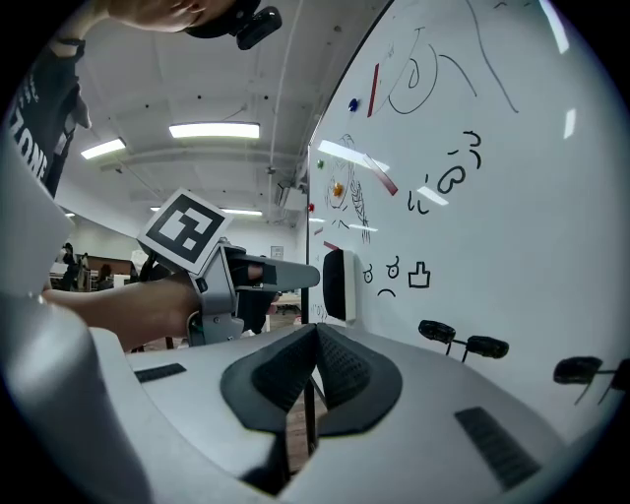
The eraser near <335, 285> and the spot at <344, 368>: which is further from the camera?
eraser near <335, 285>
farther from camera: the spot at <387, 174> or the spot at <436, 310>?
spot at <387, 174>
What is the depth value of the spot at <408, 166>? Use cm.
13.8
